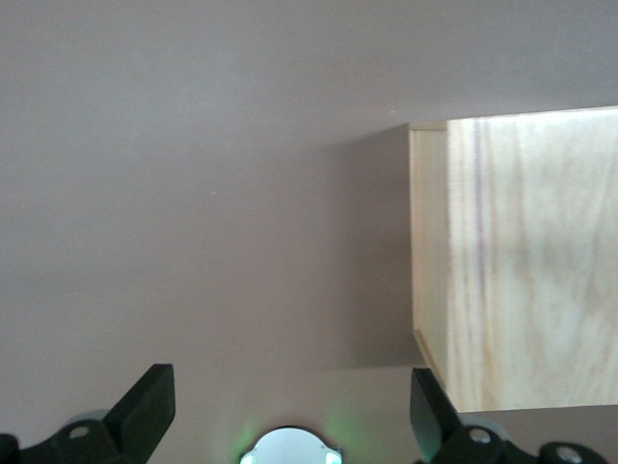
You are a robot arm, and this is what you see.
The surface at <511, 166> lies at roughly 405 mm from the camera.
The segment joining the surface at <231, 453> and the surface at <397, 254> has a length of 497 mm.
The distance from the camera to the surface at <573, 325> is 444 mm.
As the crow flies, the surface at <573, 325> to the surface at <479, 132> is 247 mm.
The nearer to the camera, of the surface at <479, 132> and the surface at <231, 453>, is the surface at <479, 132>.
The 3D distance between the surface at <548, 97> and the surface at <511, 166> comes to 265 mm.
